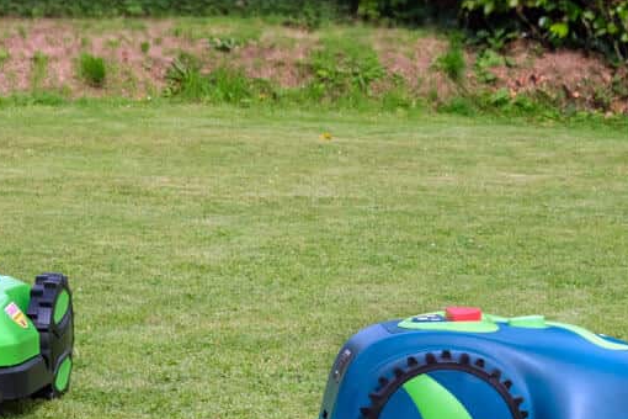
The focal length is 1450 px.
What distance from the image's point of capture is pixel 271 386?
4.77 meters

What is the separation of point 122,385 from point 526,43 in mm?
10743

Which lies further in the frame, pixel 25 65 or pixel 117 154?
pixel 25 65

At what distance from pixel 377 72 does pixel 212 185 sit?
5391 millimetres

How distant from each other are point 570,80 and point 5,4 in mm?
5744

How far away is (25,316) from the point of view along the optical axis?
4.42 meters

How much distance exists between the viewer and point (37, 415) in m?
4.39

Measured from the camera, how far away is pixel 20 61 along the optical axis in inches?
551

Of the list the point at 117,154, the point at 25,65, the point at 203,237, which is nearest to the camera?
the point at 203,237

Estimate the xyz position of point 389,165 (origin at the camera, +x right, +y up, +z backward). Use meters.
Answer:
(0.53, 0.31, -10.20)

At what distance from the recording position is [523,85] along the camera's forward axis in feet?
47.1

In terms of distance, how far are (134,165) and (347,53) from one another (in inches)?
194

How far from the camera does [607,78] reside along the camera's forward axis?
14453 mm

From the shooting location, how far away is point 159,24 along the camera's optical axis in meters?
14.8

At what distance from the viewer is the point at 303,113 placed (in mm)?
13219

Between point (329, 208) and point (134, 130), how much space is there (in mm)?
3670

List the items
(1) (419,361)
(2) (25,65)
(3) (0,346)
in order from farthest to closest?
(2) (25,65) → (3) (0,346) → (1) (419,361)

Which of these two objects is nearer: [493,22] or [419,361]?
[419,361]

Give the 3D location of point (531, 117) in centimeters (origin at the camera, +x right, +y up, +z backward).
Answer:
(208, 88, -1387)

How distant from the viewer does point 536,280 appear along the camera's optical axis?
6.50 metres

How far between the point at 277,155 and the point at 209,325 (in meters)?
4.96

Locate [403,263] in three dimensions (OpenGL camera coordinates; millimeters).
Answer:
(423, -254, -6850)

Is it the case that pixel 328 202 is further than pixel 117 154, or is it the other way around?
pixel 117 154
